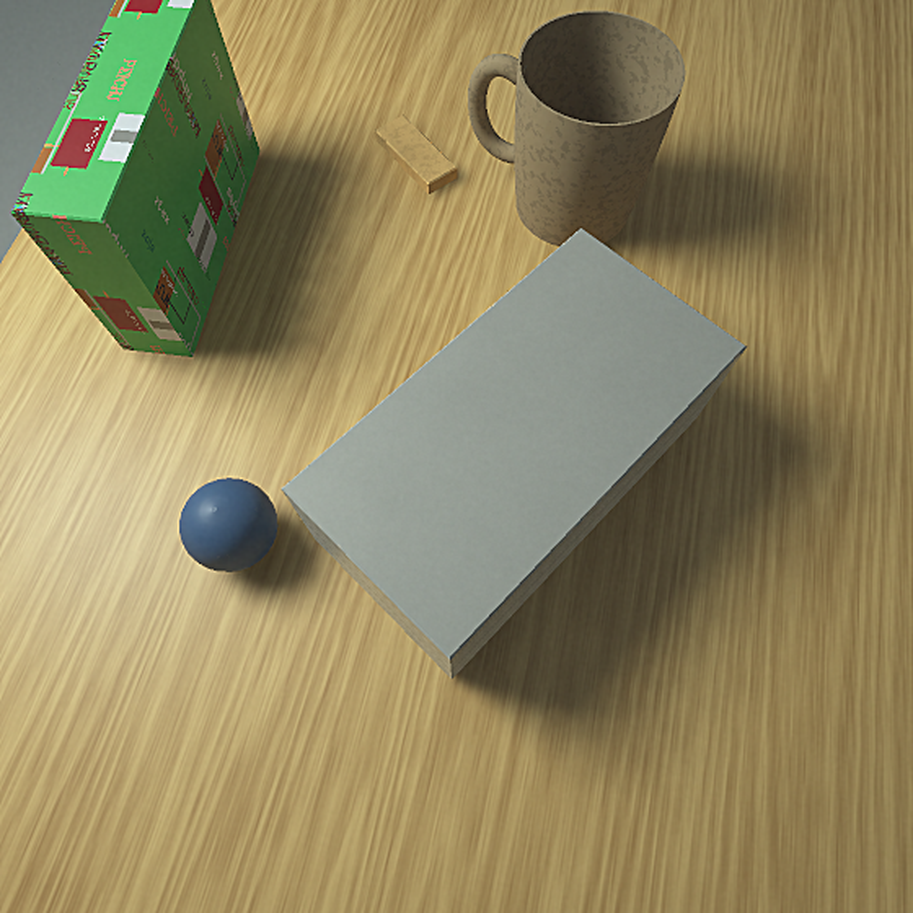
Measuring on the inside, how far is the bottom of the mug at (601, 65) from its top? 8 centimetres
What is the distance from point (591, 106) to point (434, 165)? 9 centimetres
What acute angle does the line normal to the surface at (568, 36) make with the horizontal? 1°
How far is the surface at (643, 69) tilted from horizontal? 88°
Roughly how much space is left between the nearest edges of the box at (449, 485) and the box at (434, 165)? 11 centimetres
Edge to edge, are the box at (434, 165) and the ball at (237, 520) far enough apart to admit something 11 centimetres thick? Yes
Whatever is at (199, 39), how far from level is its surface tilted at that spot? 90°
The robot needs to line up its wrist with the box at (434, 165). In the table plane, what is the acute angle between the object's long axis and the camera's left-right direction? 53°
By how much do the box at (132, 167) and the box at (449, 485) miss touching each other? 12 centimetres
